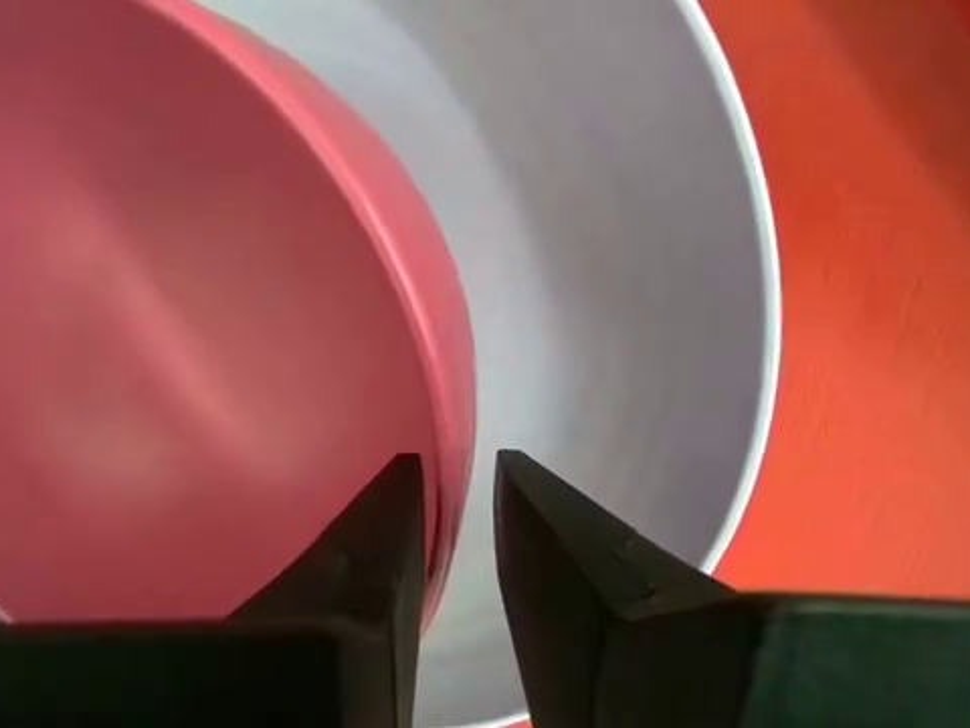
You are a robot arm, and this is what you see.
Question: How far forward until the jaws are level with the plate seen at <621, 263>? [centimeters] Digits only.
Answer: 4

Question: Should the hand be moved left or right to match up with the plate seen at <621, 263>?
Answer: right

